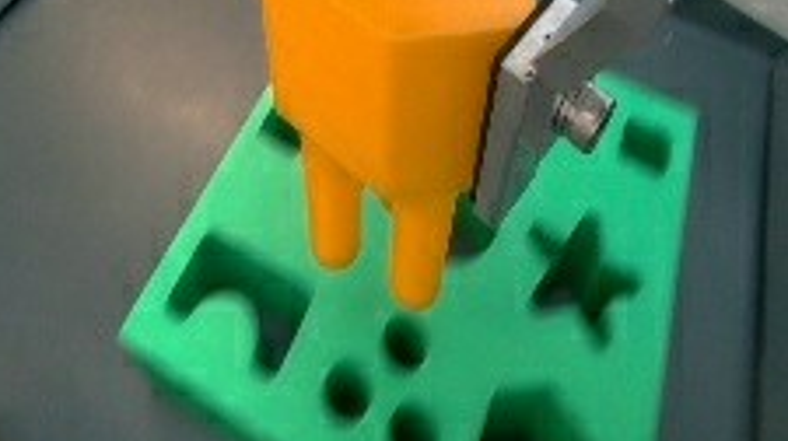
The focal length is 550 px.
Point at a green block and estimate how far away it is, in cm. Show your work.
Position in the image: (499, 439)
Endpoints: (138, 303), (662, 373)
Size in pixels = √((662 - 138)² + (373 - 303)²) = 529 px
Physical size ≈ 24.2 cm
Depth = focal length × physical size / size in pixels = 550 × 24.2 / 529 = 25.2 cm
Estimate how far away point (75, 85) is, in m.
0.383
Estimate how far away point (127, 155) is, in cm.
35.6
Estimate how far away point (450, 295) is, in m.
0.260
